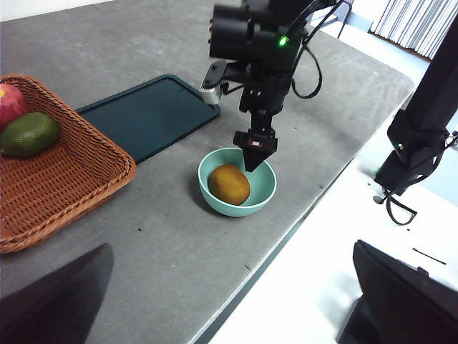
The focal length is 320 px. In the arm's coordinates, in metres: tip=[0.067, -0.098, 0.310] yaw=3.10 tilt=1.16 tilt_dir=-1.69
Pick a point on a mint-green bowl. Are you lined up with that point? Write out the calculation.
Mint-green bowl: at (262, 179)
Where the gripper would land if it went straight down: below the picture
Gap right in the picture ≈ 0.089 m
Gap up in the picture ≈ 0.294 m
Picture right, in the arm's axes = (cos(yaw), sin(yaw)) = (cos(3.10), sin(3.10)) = (-0.999, 0.042)
Picture up, in the arm's axes = (-sin(yaw), cos(yaw)) = (-0.042, -0.999)
Move = gap right * picture right + gap up * picture up = 0.089 * (-0.999, 0.042) + 0.294 * (-0.042, -0.999) = (-0.101, -0.290) m
Target = tip + move = (0.067, -0.098) + (-0.101, -0.290) = (-0.034, -0.388) m
Distance to move = sqrt((-0.101)^2 + (-0.290)^2) = 0.307 m
Lined up (within 0.02 m)? 0.307 >= 0.02, so no
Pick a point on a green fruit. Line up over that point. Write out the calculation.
Green fruit: at (29, 134)
Where the gripper would land if it went straight down: below the picture
Gap right in the picture ≈ -0.253 m
Gap up in the picture ≈ 0.298 m
Picture right, in the arm's axes = (cos(yaw), sin(yaw)) = (cos(3.10), sin(3.10)) = (-0.999, 0.042)
Picture up, in the arm's axes = (-sin(yaw), cos(yaw)) = (-0.042, -0.999)
Move = gap right * picture right + gap up * picture up = -0.253 * (-0.999, 0.042) + 0.298 * (-0.042, -0.999) = (0.240, -0.308) m
Target = tip + move = (0.067, -0.098) + (0.240, -0.308) = (0.307, -0.406) m
Distance to move = sqrt(0.240^2 + (-0.308)^2) = 0.390 m
Lined up before the move (within 0.02 m)? 0.390 >= 0.02, so no
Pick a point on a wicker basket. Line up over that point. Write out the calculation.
Wicker basket: at (50, 189)
Where the gripper would land if it went straight down: below the picture
Gap right in the picture ≈ -0.215 m
Gap up in the picture ≈ 0.243 m
Picture right, in the arm's axes = (cos(yaw), sin(yaw)) = (cos(3.10), sin(3.10)) = (-0.999, 0.042)
Picture up, in the arm's axes = (-sin(yaw), cos(yaw)) = (-0.042, -0.999)
Move = gap right * picture right + gap up * picture up = -0.215 * (-0.999, 0.042) + 0.243 * (-0.042, -0.999) = (0.205, -0.252) m
Target = tip + move = (0.067, -0.098) + (0.205, -0.252) = (0.272, -0.350) m
Distance to move = sqrt(0.205^2 + (-0.252)^2) = 0.325 m
Lined up before the move (within 0.02 m)? 0.325 >= 0.02, so no
